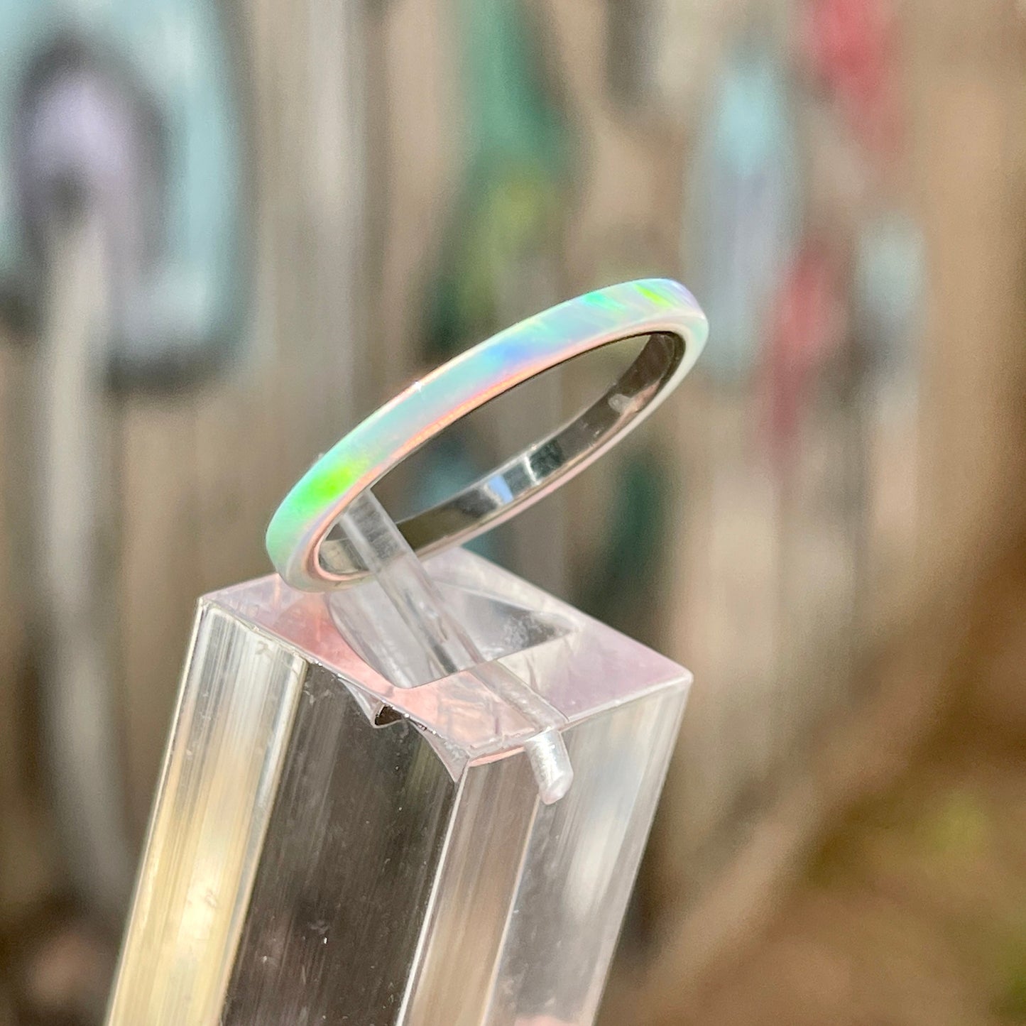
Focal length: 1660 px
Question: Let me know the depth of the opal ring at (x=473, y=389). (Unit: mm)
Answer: 67

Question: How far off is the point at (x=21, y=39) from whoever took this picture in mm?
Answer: 84

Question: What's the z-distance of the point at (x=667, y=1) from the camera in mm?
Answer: 100

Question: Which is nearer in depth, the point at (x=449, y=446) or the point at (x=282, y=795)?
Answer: point at (x=282, y=795)

